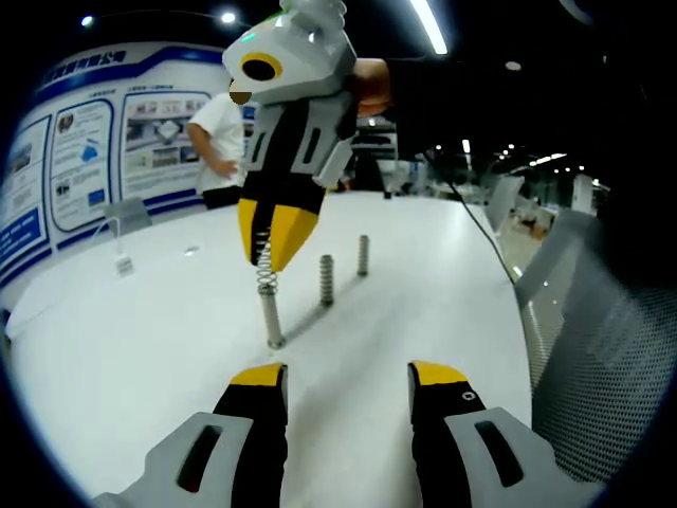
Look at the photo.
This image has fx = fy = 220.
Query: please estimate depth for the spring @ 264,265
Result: 0.151 metres.
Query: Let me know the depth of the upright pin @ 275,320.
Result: 0.173 metres.
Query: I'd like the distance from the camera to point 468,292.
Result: 0.279 metres.
